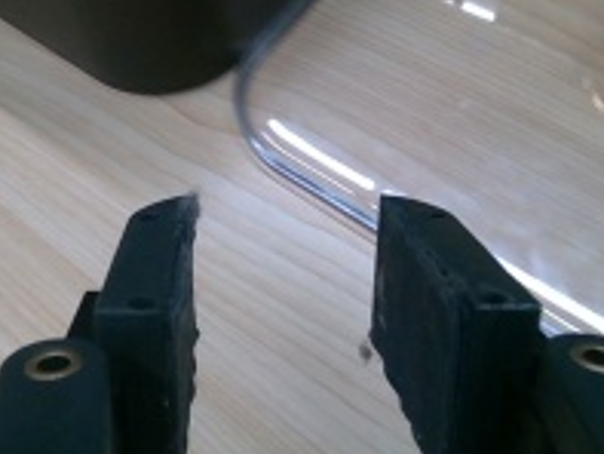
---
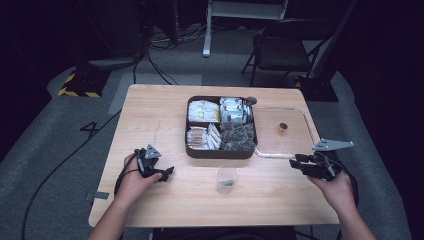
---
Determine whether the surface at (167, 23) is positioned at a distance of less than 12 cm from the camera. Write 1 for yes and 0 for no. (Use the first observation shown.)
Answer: 0
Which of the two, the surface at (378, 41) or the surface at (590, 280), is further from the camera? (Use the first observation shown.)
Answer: the surface at (378, 41)
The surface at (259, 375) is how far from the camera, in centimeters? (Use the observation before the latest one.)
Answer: approx. 20.6 cm
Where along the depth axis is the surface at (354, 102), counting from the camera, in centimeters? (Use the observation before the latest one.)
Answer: approx. 25.1 cm
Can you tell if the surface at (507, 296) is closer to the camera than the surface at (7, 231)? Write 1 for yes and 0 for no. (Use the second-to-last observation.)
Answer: 1
